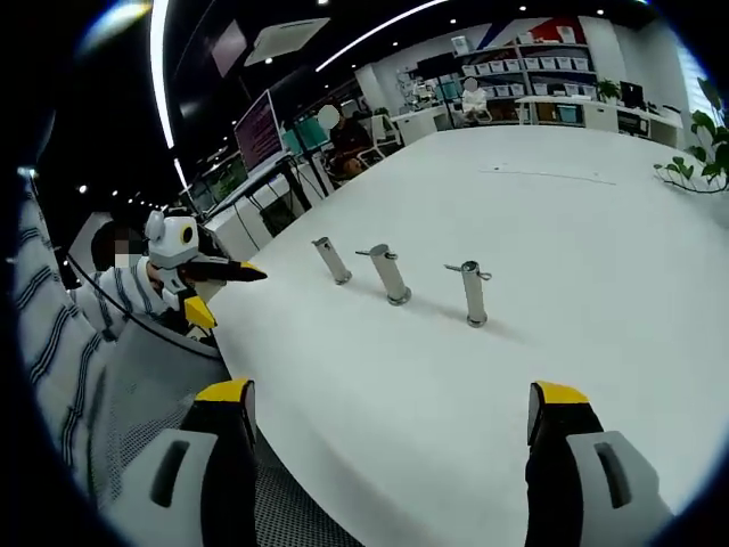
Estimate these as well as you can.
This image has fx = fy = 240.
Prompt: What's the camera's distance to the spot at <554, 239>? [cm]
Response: 22.9cm

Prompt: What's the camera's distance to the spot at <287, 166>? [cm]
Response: 81.3cm

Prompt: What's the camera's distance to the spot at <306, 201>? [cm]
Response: 92.3cm

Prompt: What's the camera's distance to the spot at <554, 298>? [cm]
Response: 17.9cm

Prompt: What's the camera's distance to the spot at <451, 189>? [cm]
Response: 42.1cm

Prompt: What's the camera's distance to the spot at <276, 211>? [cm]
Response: 207.8cm

